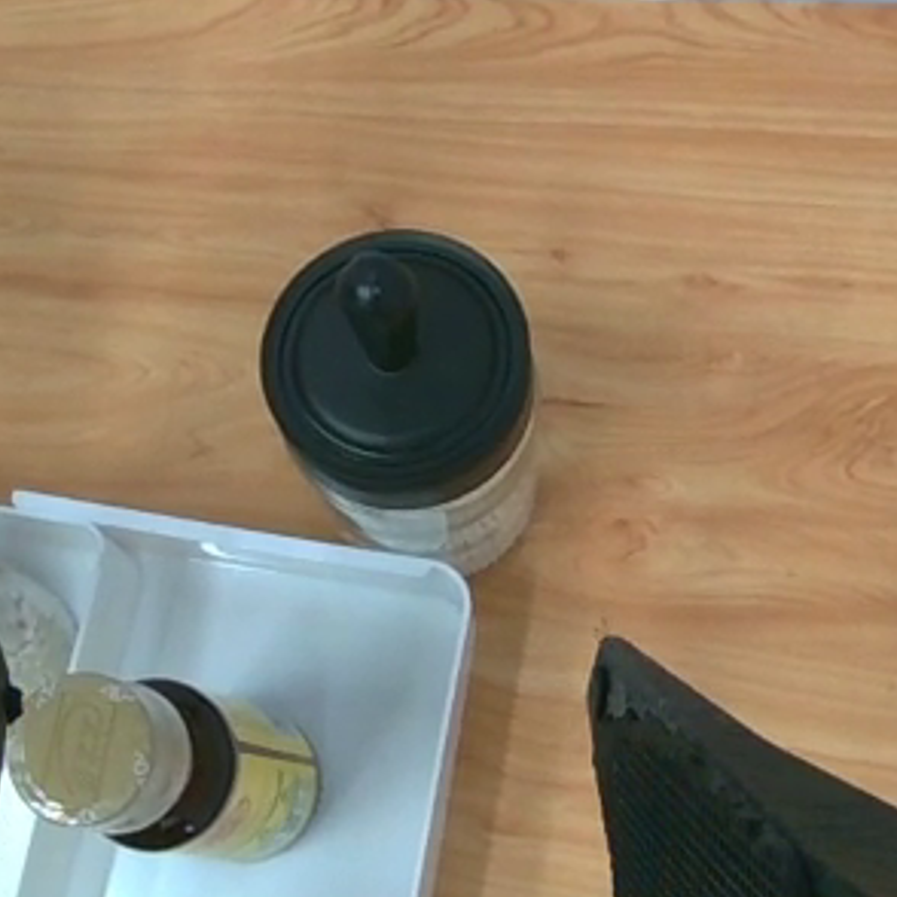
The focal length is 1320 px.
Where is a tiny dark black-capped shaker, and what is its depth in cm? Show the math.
Pixel: (398, 364)
Edges: (270, 402), (532, 402)
Span in the image = 532 - 270 = 262 px
Physical span ≈ 5.9 cm
Depth = focal length × physical span / span in the image = 1320 × 5.9 / 262 = 29.7 cm
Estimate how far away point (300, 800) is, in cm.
35.2
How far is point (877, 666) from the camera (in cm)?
36.8
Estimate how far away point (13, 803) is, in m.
0.39
